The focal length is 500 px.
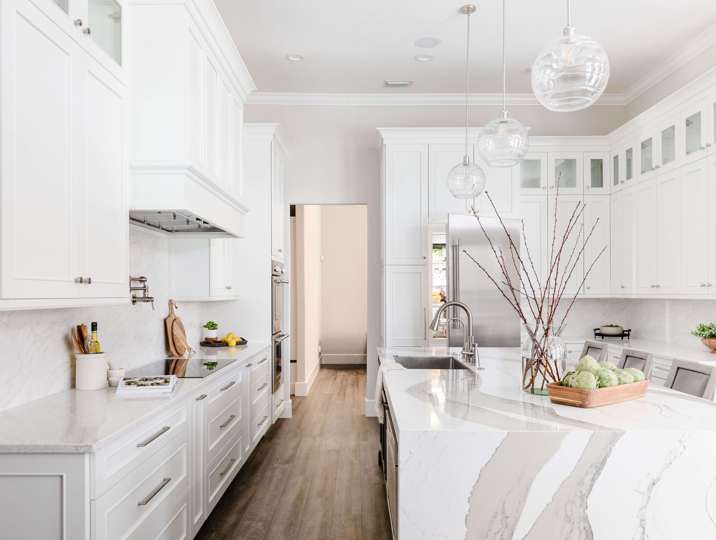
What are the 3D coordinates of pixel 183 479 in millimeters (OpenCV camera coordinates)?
(-796, 954, 2277)

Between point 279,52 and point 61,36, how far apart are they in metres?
2.85

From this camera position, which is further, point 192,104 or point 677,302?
point 677,302

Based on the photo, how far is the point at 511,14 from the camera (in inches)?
145

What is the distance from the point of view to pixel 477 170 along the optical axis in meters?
3.21

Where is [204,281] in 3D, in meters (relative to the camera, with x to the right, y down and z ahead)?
(-1.14, 0.08, 3.71)

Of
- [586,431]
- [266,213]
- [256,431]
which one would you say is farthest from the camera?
[266,213]

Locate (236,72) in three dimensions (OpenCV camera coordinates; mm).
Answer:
(-778, -1261, 3189)

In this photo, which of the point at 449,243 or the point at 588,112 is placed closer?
the point at 449,243

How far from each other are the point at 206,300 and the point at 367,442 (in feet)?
5.86

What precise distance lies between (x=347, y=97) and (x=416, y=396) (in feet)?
13.2

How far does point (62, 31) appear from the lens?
1.74 m

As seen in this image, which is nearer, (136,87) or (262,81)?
(136,87)

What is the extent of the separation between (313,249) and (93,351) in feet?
15.9

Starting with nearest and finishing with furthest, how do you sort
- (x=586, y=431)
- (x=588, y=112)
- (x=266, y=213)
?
(x=586, y=431) → (x=266, y=213) → (x=588, y=112)

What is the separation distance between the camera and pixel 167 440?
2076 millimetres

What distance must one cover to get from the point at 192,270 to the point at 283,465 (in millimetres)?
1591

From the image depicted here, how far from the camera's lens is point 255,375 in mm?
3822

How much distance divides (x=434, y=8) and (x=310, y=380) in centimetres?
460

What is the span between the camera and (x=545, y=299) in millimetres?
4641

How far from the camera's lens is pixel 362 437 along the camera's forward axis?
14.3 ft

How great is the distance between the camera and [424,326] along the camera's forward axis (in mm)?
4652

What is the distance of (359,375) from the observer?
7.26 metres
